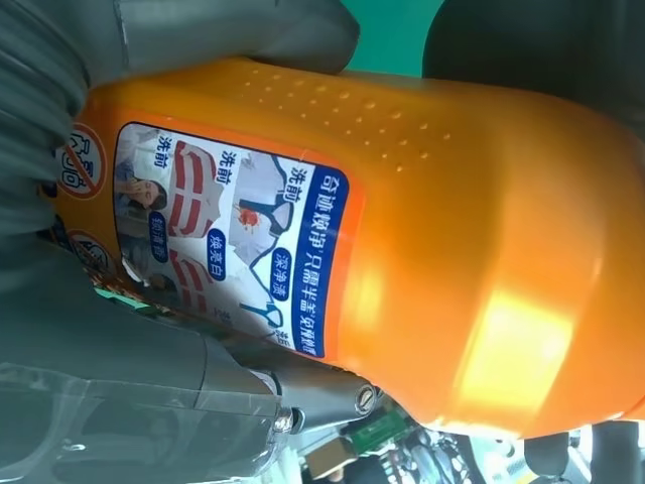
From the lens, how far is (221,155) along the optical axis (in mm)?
95

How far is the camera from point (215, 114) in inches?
3.73

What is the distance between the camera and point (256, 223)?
3.75 inches

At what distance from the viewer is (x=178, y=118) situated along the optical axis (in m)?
0.096

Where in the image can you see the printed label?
[223, 237]
